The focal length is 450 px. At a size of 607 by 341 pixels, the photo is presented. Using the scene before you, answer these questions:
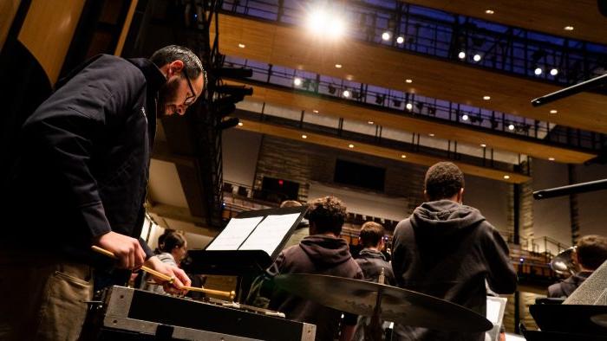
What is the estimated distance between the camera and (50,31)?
213 cm

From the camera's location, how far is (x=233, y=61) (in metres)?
15.5

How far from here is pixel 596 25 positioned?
27.9 feet

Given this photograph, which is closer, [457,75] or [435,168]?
[435,168]

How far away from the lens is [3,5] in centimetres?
170

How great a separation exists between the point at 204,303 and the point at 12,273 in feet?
1.68

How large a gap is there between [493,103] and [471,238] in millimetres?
10052

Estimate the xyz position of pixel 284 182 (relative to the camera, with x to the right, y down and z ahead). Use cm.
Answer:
(-69, 43, 1662)

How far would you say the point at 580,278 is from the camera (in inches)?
130

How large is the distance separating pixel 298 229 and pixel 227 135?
44.3ft

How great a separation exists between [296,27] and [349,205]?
28.4 feet

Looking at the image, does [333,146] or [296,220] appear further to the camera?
[333,146]

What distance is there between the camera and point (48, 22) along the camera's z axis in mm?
2092

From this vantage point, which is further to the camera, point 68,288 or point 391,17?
point 391,17

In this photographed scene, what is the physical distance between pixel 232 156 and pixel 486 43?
9.60 m

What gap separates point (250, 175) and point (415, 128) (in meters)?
6.33

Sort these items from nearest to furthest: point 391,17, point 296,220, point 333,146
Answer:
point 296,220
point 391,17
point 333,146

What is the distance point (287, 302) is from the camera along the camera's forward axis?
9.41ft

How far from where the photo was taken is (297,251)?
298 cm

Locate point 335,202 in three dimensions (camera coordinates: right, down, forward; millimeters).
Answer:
(221, 221, 3127)

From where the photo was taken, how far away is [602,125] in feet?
36.2

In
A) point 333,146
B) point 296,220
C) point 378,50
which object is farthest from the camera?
point 333,146

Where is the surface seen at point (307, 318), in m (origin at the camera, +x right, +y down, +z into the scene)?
(0.02, 0.93, 2.81)
